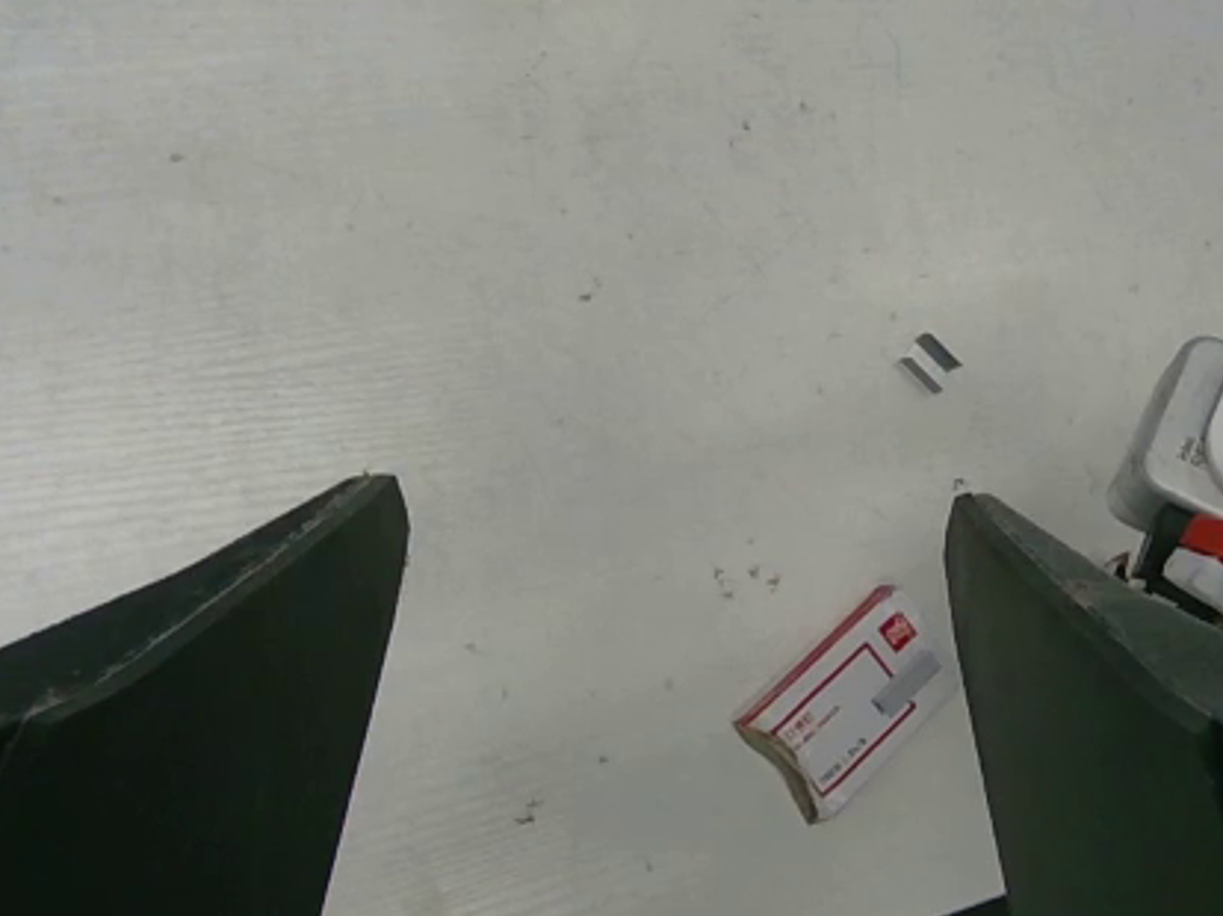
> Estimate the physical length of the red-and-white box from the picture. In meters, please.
I'd guess 0.06 meters.
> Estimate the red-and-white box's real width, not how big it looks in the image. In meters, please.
About 0.04 meters, judging by the image.
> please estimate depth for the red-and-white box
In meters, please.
The red-and-white box sits about 0.35 meters away.
